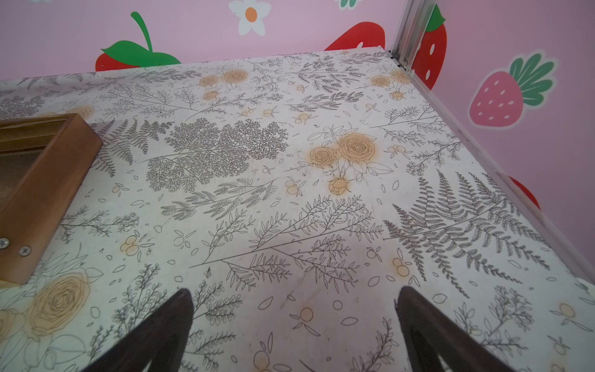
How far does the camera sit from the spot at pixel x=274, y=150? Roughly is fine. Write numbers in words.
twenty-four centimetres

How far off is the spot at pixel x=424, y=125 from the spot at pixel x=484, y=19? Roughly is fine. Write numbers in words.
thirteen centimetres

Please determine whether the spot at pixel x=262, y=131 is closer to the camera than the spot at pixel x=457, y=184. Reply YES or NO.
NO

Please give distance of the spot at pixel x=386, y=147 from the spot at pixel x=262, y=131. Roughly is fine. Write numbers in words.
fifteen centimetres

Depth of the spot at pixel x=484, y=19 from the viewer? Roughly is fine. Write numbers in words.
twenty-four centimetres

camera to the spot at pixel x=266, y=299 distance pls
Roughly is fine. Write numbers in words.
fifteen centimetres

I'd like the distance from the camera to the spot at pixel x=386, y=147. Roughly is fine. Write numbers in words.
twenty-four centimetres

How far away from the viewer does the spot at pixel x=424, y=125 sit? Roughly is fine. Write numbers in words.
twenty-six centimetres

